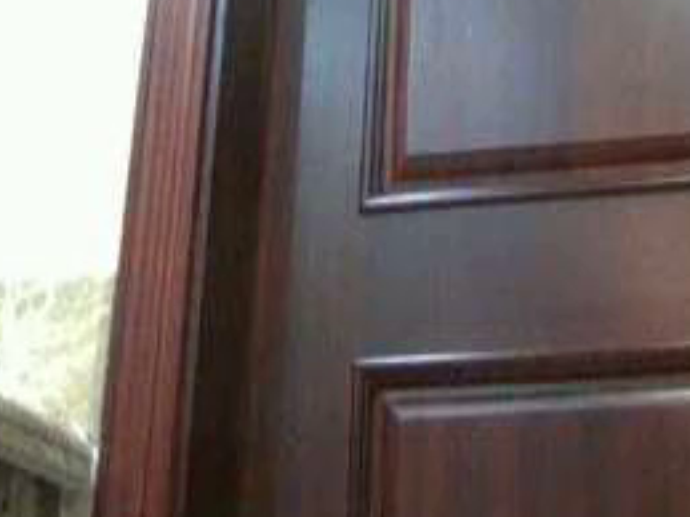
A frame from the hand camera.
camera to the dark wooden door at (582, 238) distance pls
That's 874 mm.
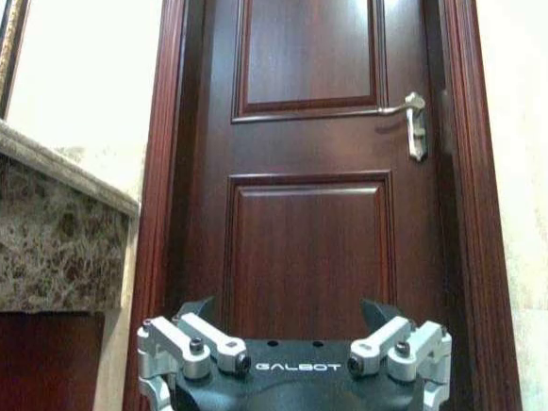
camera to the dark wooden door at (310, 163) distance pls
That's 878 mm.
